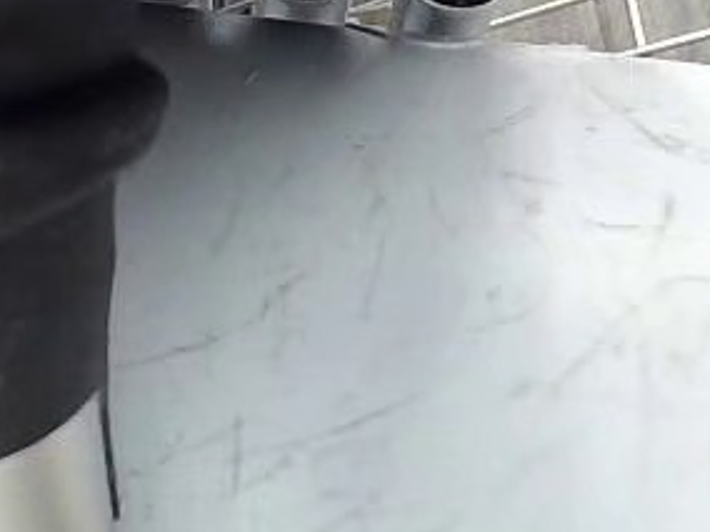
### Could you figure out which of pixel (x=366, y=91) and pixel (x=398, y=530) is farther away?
pixel (x=366, y=91)

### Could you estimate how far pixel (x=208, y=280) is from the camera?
0.10 meters

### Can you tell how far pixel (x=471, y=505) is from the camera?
0.09 meters

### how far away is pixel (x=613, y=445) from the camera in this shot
0.10 meters

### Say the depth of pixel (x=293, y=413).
0.10 meters

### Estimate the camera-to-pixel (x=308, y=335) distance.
0.10 meters

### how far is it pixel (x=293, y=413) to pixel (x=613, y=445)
0.04 meters

